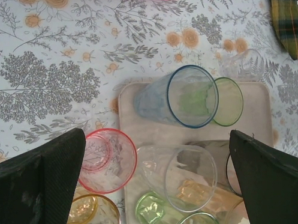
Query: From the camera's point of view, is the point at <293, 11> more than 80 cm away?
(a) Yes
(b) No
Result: b
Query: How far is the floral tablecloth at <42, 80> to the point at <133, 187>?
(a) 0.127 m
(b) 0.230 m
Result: b
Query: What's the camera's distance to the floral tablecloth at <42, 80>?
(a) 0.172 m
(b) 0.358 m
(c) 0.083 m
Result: b
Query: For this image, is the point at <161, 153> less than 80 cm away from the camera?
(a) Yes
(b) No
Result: a
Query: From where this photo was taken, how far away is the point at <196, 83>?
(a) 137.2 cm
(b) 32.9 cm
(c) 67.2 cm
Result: b
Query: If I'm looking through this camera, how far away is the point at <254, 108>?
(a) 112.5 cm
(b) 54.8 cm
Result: b
